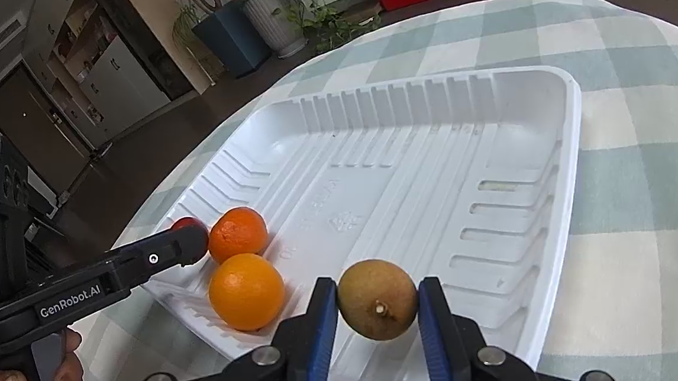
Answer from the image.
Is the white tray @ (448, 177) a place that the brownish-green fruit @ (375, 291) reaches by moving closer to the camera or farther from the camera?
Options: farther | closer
farther
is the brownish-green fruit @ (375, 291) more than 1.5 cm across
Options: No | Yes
Yes
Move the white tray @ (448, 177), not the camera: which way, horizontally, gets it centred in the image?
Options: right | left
left
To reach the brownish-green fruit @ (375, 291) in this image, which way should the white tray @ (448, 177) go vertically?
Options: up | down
down
